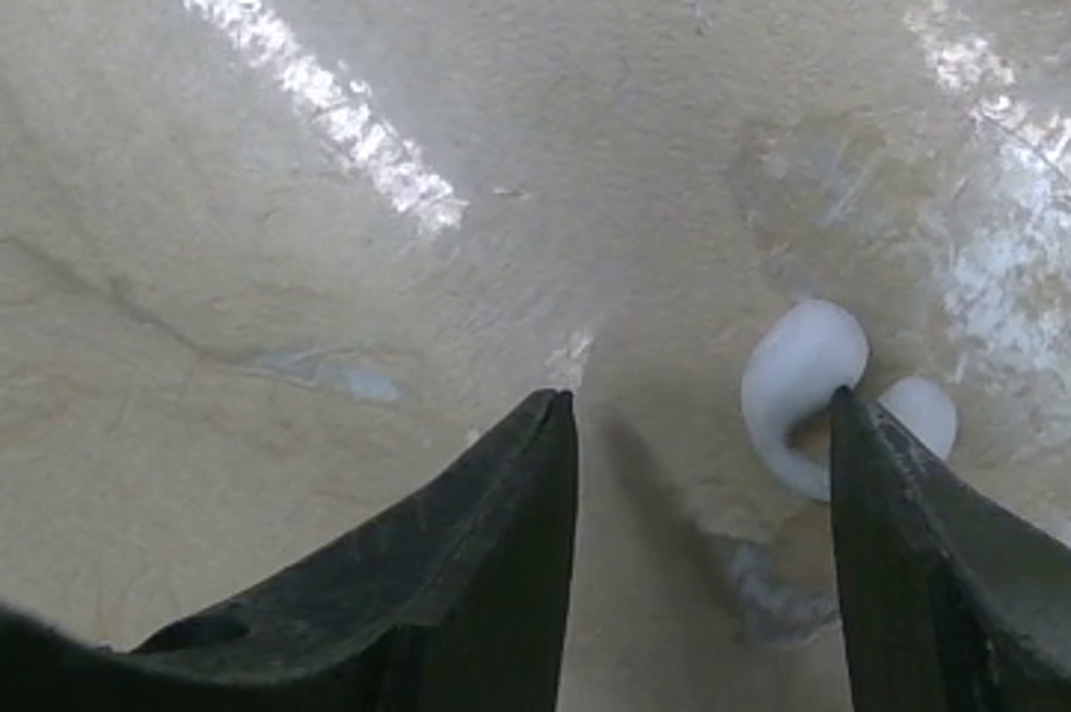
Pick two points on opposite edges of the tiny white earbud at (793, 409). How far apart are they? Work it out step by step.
Actual size ≈ 2.5 cm
Endpoints: (774, 476), (824, 302)
Size in pixels = √((824 - 774)² + (476 - 302)²) = 181 px
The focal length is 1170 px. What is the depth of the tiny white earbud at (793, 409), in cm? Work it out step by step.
Depth = focal length × actual size / size in pixels = 1170 × 2.5 / 181 = 16.2 cm
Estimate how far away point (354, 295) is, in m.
0.165
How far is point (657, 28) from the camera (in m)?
0.157
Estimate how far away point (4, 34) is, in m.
0.166
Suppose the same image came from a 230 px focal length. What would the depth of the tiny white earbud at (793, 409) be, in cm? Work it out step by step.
Depth = focal length × actual size / size in pixels = 230 × 2.5 / 181 = 3.2 cm
